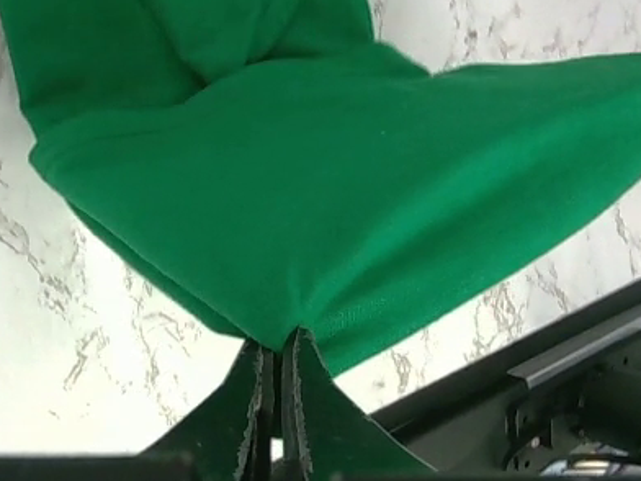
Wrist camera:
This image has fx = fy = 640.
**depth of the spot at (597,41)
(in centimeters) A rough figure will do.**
Approximately 51 cm.

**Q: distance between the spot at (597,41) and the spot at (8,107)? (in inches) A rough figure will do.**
Best guess: 17 in.

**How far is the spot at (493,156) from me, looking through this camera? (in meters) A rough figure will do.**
I'd say 0.18 m.

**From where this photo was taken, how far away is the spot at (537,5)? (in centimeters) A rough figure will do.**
The depth is 47 cm.

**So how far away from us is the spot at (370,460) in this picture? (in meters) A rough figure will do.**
The depth is 0.08 m.

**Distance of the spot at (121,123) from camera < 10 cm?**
nope

